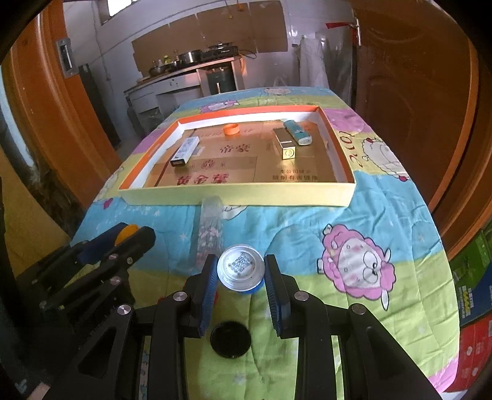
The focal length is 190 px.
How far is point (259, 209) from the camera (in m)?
0.201
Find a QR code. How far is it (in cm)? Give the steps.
Location: (241, 270)
Endpoints: (233, 271), (248, 255)
Size in the image = √((248 − 233)² + (271 − 255)²) = 22 px
Real size ≈ 1.4 cm
Depth = focal length × real size / size in the image = 190 × 1.4 / 22 = 12.1 cm
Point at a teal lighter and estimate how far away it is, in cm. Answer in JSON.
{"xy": [296, 132], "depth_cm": 27.1}
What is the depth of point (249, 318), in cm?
13.1
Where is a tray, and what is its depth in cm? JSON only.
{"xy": [240, 192], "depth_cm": 19.3}
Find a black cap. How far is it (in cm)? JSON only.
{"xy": [230, 338], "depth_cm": 11.3}
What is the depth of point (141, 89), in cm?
142.6
